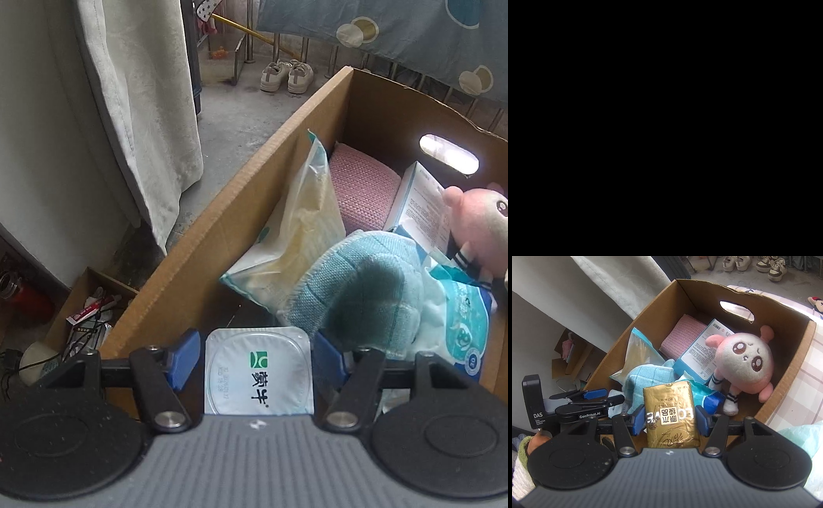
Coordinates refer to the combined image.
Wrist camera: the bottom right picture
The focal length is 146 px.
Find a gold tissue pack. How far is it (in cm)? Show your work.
Location: (670, 413)
Edge pixels: (645, 417), (695, 413)
Size in the image = sqrt((695 - 645)**2 + (417 - 413)**2) = 50 px
Actual size ~ 4.2 cm
Distance from the camera = focal length * actual size / size in the image = 146 * 4.2 / 50 = 12.3 cm
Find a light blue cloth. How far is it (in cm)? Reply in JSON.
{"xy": [647, 380], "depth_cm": 25.0}
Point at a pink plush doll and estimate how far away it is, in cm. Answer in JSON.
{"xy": [745, 364], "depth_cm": 17.5}
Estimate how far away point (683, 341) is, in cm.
31.8
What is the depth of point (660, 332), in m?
0.33
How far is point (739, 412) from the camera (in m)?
0.22
